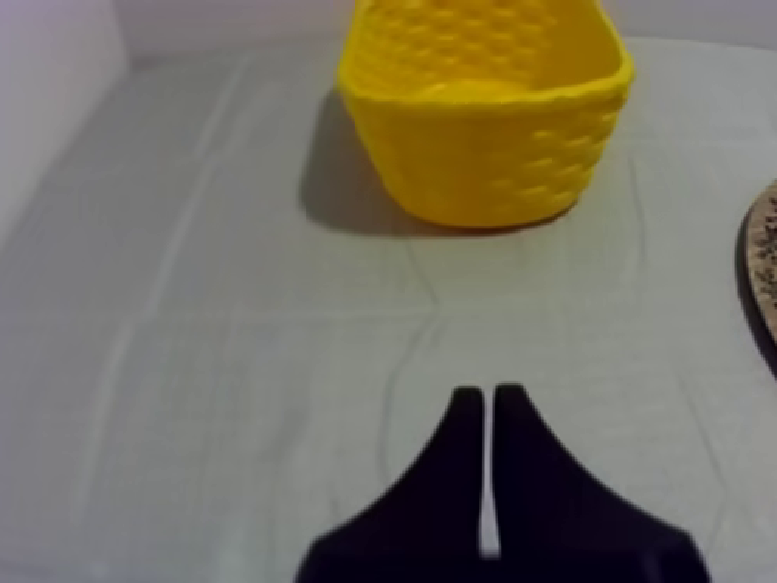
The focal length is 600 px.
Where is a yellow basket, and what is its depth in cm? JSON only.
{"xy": [462, 124], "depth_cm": 34.3}
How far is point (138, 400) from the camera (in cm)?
33.6
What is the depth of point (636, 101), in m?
0.565
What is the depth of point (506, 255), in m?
0.418
